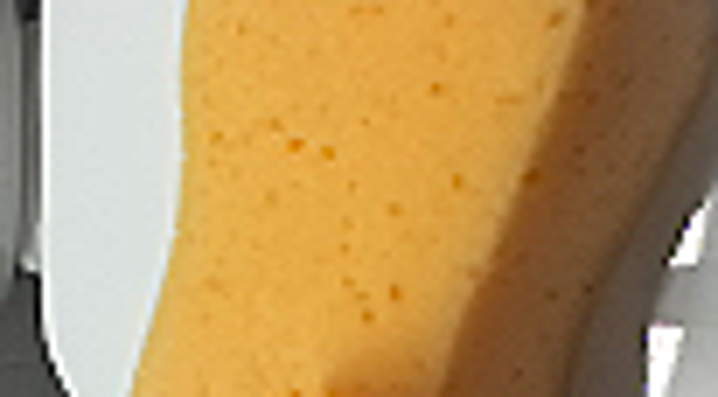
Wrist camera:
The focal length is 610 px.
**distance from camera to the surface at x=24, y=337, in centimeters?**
71.9 centimeters.

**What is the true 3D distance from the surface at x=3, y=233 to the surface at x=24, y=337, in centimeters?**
Estimated: 37.3 centimeters.

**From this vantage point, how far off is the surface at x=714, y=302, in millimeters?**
Maybe 136 millimeters.

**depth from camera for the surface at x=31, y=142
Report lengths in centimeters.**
It's about 41.3 centimeters away.

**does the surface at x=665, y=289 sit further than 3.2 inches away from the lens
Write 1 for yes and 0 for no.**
1

